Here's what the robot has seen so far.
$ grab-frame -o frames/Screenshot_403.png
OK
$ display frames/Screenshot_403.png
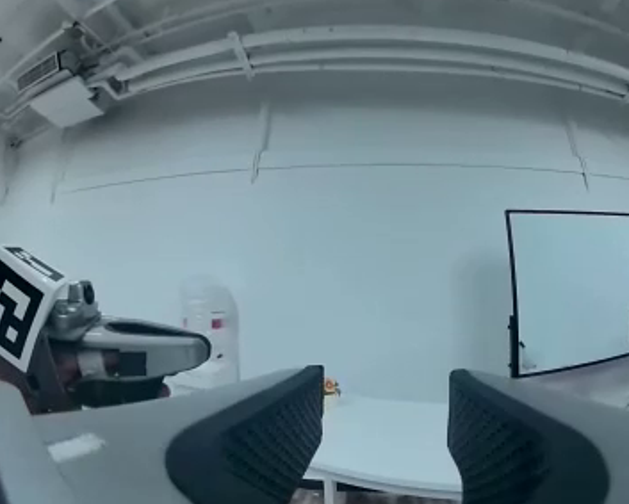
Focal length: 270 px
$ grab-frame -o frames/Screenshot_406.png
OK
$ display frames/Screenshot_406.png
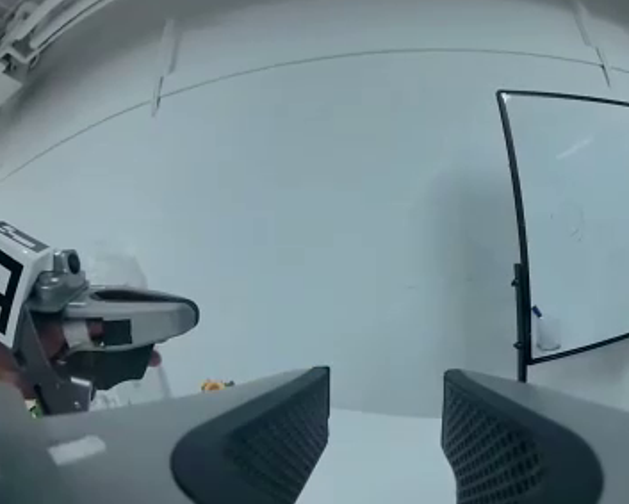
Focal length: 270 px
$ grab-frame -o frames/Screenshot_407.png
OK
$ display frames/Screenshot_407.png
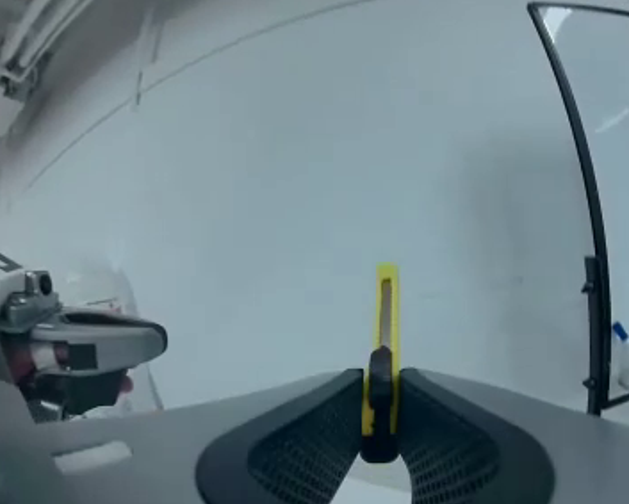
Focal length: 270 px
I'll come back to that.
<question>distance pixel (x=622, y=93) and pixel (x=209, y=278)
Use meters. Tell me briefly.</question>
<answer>Around 1.32 m, point to point.</answer>
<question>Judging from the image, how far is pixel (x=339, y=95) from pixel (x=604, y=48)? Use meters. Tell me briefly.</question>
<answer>Roughly 0.75 m.</answer>
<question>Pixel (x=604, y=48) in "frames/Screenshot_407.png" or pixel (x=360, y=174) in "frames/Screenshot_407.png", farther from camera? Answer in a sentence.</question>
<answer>It's pixel (x=360, y=174) in "frames/Screenshot_407.png".</answer>
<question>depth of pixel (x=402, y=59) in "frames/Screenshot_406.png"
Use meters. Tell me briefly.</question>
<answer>About 1.01 m.</answer>
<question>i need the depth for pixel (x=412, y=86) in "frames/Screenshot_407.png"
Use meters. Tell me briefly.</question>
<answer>0.72 m, roughly.</answer>
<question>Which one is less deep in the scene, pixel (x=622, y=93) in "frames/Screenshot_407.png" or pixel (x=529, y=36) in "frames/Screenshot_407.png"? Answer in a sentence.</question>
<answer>The nearer one is pixel (x=622, y=93) in "frames/Screenshot_407.png".</answer>
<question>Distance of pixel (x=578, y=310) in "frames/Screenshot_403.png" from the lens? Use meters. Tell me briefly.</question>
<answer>0.96 m or so.</answer>
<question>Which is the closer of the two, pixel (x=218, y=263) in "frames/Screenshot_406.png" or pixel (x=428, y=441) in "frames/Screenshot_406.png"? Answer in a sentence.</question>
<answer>Pixel (x=428, y=441) in "frames/Screenshot_406.png" is the nearer one.</answer>
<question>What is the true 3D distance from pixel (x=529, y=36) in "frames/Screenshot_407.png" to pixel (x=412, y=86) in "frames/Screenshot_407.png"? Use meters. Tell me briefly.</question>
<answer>Close to 0.47 m.</answer>
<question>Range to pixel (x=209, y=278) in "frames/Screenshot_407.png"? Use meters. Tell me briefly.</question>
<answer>Somewhere near 1.03 m.</answer>
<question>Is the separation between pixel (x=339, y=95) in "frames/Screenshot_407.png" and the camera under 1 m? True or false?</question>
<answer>true</answer>
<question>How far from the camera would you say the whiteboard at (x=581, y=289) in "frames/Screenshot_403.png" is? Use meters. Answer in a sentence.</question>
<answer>The camera is 0.97 m from the whiteboard at (x=581, y=289) in "frames/Screenshot_403.png".</answer>
